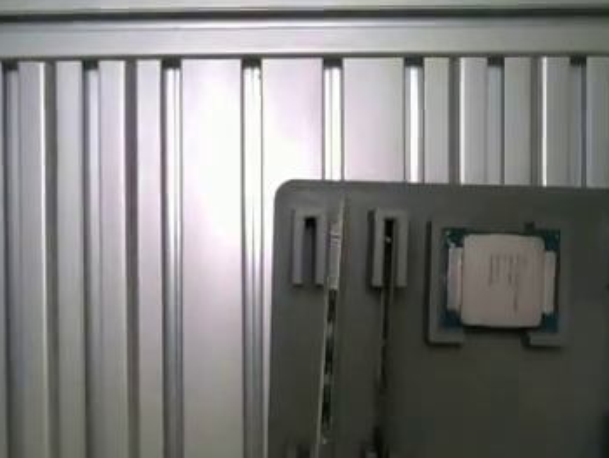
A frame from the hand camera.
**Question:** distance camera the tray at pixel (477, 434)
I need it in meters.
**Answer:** around 0.326 meters

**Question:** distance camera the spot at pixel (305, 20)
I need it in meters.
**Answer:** around 0.349 meters

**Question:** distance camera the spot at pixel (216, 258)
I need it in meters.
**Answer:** around 0.336 meters

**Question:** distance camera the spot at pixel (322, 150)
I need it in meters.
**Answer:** around 0.341 meters

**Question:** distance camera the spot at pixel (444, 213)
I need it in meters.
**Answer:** around 0.332 meters

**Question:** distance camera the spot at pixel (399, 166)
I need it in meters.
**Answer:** around 0.341 meters

